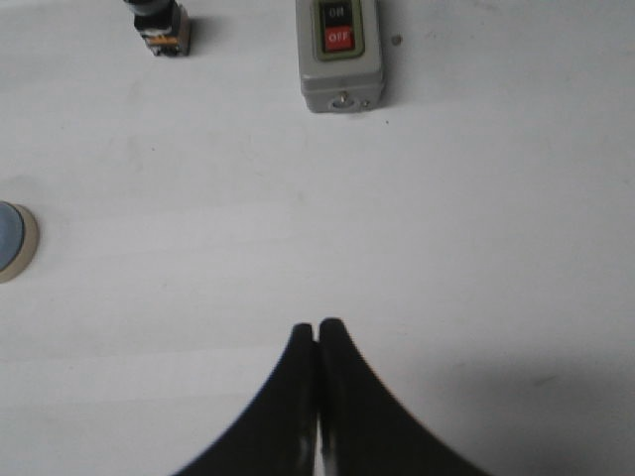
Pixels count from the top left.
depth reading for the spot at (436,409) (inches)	12.1
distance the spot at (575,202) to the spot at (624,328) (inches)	3.4
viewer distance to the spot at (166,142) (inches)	15.0
